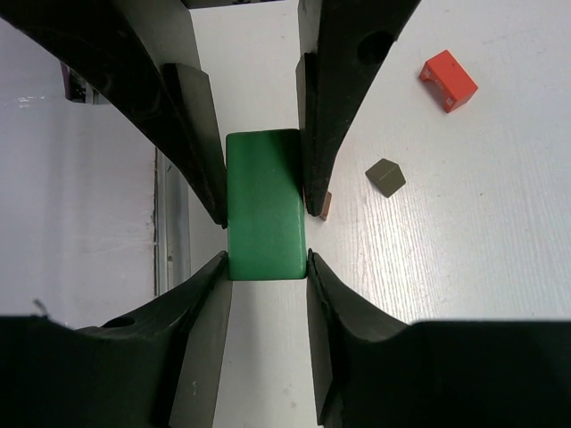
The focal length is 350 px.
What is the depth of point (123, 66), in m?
0.07
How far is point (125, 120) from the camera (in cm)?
45.0
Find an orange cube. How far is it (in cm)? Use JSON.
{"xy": [441, 69], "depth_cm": 39.1}
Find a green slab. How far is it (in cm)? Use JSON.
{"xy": [266, 213], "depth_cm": 13.2}
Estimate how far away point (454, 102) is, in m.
0.39
